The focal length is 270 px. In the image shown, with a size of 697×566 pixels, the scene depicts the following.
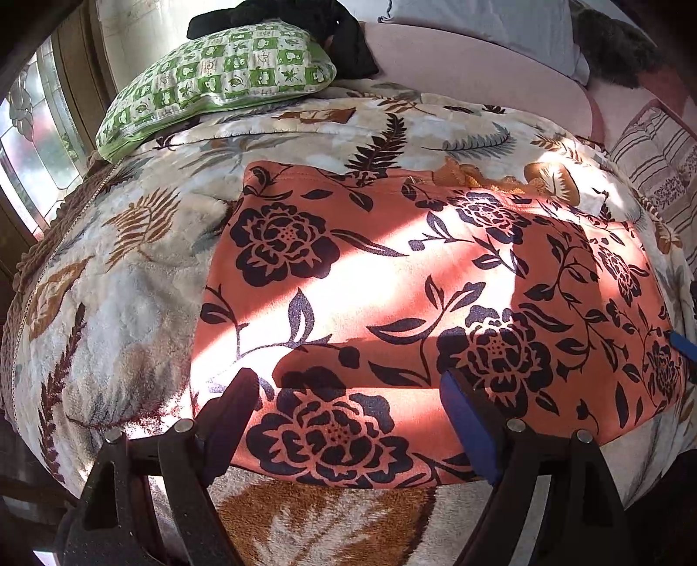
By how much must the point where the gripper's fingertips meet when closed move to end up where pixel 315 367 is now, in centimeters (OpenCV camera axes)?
(-1.6, 0.0, 0.2)

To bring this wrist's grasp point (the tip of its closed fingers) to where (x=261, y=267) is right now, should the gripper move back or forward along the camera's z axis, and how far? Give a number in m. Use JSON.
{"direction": "forward", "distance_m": 0.030}

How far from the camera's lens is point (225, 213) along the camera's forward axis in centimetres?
22.6

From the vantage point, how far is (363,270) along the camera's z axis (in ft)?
0.53

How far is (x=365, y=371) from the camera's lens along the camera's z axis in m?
0.13

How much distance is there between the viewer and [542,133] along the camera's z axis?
0.39 m

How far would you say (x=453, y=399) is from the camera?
3.77 inches

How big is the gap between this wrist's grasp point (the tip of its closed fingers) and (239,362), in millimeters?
57

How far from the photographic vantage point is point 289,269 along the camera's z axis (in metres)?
0.16

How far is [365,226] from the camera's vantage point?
0.608ft

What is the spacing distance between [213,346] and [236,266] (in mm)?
53

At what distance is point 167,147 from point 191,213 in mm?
285

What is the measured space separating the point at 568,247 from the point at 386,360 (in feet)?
0.64

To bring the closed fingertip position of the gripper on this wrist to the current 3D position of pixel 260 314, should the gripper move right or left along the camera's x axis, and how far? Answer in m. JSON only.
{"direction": "left", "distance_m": 0.048}

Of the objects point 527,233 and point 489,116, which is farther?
point 489,116

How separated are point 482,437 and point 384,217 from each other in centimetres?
16.3

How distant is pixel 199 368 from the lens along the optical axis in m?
0.13

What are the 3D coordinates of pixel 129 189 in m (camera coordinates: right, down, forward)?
(-0.349, -0.176, 0.293)

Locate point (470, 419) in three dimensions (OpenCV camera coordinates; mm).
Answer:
(43, 42, 79)

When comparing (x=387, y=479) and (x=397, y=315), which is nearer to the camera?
(x=387, y=479)

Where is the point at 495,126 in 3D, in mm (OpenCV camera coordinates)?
(280, -328, 372)

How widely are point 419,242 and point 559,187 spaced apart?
1.085 feet

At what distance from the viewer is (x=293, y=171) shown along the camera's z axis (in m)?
0.21

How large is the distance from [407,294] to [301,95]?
0.47m

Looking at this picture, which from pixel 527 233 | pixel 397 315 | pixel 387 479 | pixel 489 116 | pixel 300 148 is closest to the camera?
pixel 387 479

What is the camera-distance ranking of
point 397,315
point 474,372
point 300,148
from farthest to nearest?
point 300,148 > point 397,315 > point 474,372

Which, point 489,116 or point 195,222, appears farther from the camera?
point 489,116
